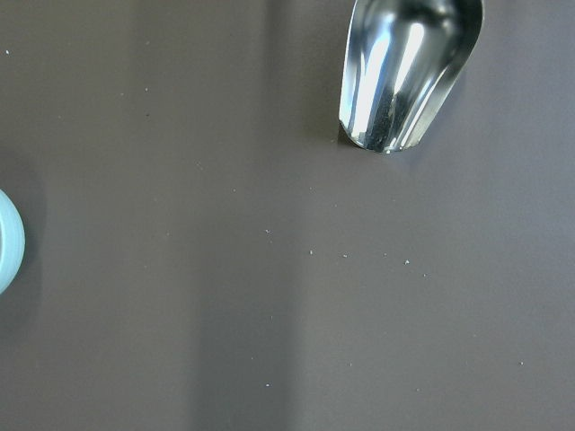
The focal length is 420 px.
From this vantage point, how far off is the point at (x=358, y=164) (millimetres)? 352 mm
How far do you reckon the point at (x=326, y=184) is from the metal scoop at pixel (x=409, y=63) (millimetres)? 116 mm
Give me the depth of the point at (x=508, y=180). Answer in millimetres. 337 mm
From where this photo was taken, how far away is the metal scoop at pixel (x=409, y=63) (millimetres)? 329 mm
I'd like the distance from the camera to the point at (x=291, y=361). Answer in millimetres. 356 mm
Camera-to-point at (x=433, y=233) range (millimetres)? 344 mm
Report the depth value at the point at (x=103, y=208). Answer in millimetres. 378 mm
